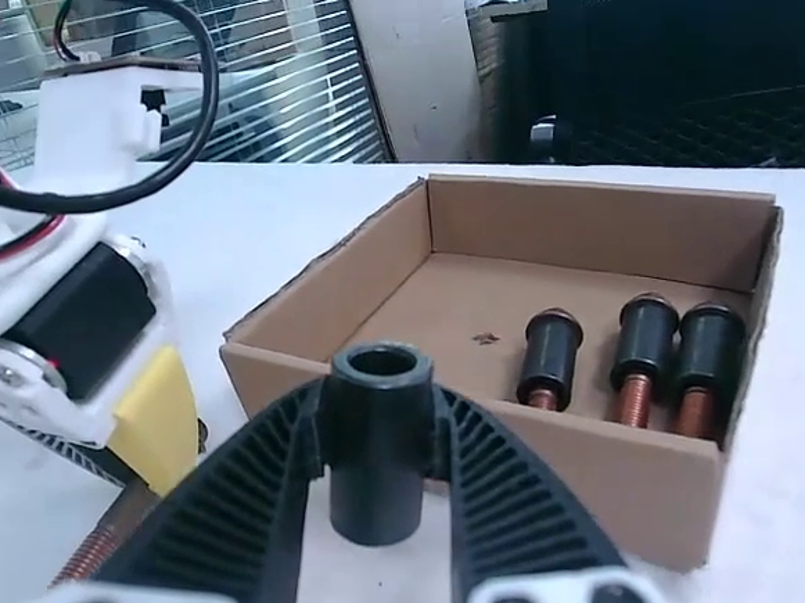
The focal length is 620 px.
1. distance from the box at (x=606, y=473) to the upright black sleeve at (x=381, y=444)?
7.0 cm.
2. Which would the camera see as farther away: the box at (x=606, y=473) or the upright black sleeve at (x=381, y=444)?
The box.
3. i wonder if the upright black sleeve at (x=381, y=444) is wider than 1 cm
Yep.
